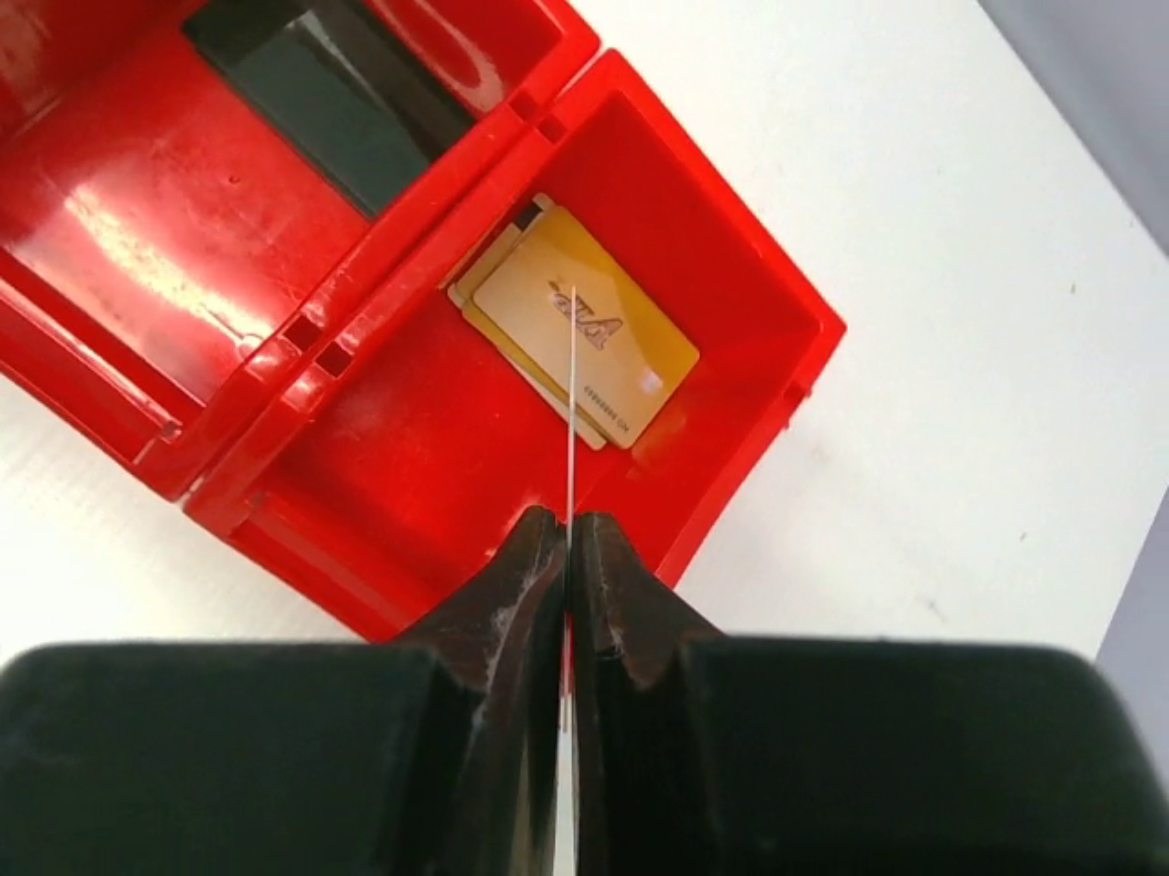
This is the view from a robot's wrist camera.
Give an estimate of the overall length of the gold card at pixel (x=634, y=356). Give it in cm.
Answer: 8.3
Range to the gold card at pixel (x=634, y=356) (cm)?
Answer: 28.4
